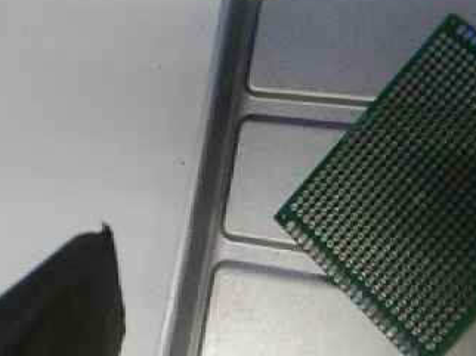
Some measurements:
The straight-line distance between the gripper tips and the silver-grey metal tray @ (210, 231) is 11.2 centimetres.
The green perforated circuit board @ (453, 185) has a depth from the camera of 20.4 centimetres.
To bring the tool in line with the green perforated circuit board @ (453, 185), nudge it right.
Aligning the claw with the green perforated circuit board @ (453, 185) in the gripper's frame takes 3.3 centimetres to the right and 2.8 centimetres down.
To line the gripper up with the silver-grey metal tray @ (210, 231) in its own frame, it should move 3.8 centimetres to the left and 5.0 centimetres down.
